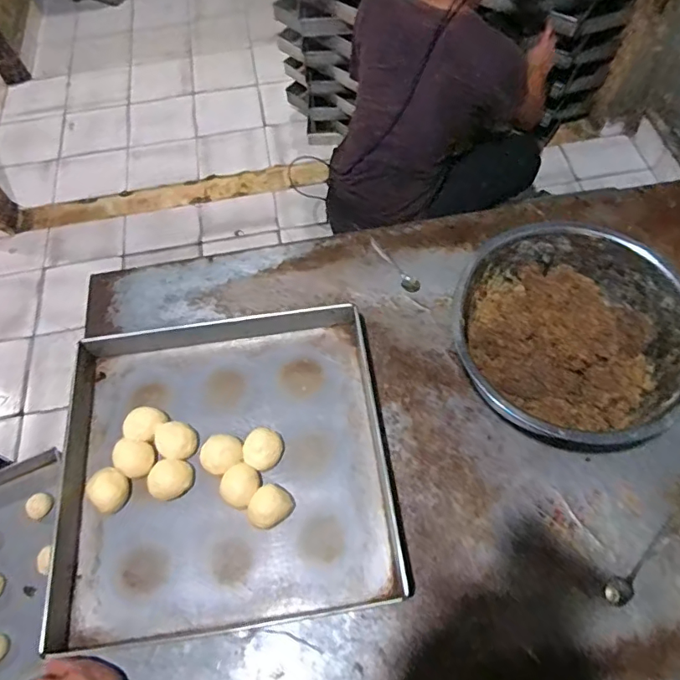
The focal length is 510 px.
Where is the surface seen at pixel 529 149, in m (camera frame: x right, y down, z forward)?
(0.550, -0.553, 1.481)

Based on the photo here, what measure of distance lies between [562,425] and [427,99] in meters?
0.949

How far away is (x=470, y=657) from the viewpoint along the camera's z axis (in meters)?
0.674

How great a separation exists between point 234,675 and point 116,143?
2433 mm

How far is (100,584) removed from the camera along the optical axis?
0.684 metres

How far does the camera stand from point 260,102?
7.233 feet

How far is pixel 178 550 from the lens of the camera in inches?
28.76

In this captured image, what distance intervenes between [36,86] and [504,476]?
2.564 metres

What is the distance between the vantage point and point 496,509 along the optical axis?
74.3cm

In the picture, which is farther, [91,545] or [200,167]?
[200,167]

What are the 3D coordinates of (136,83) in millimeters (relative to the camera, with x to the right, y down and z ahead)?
(-972, -1224, 2435)

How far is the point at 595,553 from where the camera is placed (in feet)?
2.329

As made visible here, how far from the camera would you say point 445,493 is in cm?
75.6

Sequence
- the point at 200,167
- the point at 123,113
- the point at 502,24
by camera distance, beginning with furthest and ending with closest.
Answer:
the point at 123,113, the point at 200,167, the point at 502,24

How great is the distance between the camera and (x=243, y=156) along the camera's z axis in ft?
7.319

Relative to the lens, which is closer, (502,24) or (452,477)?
(452,477)

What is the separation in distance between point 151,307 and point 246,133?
154.7cm

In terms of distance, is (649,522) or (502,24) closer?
(649,522)

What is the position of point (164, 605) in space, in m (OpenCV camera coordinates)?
(-0.237, 0.359, 0.690)

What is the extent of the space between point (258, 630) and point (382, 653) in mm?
166

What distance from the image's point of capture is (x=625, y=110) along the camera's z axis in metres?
1.991

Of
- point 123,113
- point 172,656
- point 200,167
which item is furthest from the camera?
point 123,113

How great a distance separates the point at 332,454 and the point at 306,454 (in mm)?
42
